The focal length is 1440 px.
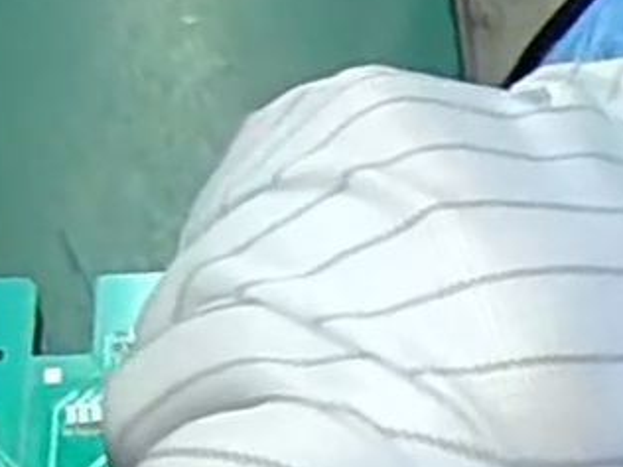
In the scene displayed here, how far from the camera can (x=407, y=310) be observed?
172 millimetres

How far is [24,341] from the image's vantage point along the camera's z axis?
288 millimetres

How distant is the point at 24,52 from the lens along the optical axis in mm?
333

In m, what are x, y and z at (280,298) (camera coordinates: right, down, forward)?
(-0.004, 0.008, 0.181)

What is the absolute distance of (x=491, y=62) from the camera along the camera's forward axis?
1.274 meters

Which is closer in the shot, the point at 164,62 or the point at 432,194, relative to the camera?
the point at 432,194

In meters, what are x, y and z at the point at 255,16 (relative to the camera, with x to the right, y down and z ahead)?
(-0.013, -0.051, 0.338)

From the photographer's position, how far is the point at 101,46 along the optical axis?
1.099 ft

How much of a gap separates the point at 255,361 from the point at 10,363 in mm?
121

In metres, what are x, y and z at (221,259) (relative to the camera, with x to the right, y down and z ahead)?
(-0.012, 0.003, 0.195)

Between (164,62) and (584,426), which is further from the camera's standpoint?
(164,62)

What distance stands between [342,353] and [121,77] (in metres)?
0.172

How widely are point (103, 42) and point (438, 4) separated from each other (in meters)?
0.079

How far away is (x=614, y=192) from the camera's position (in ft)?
0.648

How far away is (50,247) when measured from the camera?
0.992 feet

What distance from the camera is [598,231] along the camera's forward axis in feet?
0.616

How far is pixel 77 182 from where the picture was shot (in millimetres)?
313

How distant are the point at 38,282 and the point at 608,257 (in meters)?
0.148

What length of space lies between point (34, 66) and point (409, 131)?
0.161 meters

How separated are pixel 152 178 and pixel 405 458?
0.534 feet
